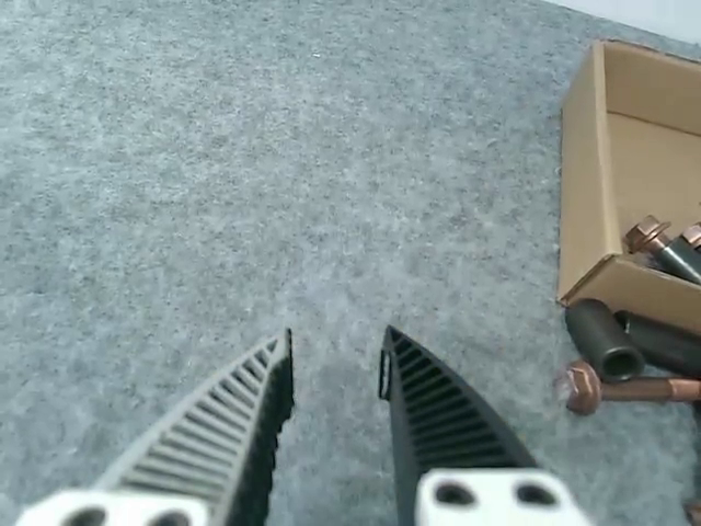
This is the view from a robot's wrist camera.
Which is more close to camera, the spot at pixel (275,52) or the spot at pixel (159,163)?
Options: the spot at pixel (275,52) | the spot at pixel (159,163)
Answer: the spot at pixel (159,163)
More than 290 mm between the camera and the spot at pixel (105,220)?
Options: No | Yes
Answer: No
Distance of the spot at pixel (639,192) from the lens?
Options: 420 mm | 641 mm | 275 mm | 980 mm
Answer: 275 mm
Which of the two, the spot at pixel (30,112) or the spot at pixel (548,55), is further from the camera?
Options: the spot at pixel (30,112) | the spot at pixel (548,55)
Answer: the spot at pixel (548,55)
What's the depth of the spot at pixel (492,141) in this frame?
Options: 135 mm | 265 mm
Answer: 265 mm
